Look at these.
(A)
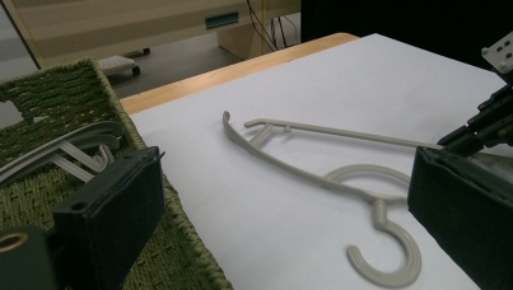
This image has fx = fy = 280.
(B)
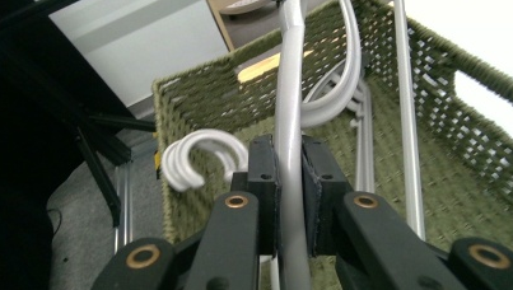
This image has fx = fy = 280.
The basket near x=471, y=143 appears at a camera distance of 0.240 metres.
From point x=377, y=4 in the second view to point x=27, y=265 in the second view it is 1.248 metres.
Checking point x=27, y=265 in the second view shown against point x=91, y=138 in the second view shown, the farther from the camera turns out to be point x=91, y=138 in the second view shown.
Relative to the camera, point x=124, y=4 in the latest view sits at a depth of 1.149 metres.
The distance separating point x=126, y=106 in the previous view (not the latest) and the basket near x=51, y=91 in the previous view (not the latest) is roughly 0.174 metres.
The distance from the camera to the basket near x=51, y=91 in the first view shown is 0.294 metres.
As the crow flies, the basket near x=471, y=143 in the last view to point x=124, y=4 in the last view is 1.316 metres.
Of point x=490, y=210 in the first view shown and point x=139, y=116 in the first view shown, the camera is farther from point x=139, y=116 in the first view shown.
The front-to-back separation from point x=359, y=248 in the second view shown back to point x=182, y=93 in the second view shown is 0.264 metres.
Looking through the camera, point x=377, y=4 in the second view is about 0.280 metres away.
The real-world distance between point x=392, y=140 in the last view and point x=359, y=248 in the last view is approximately 0.273 metres.
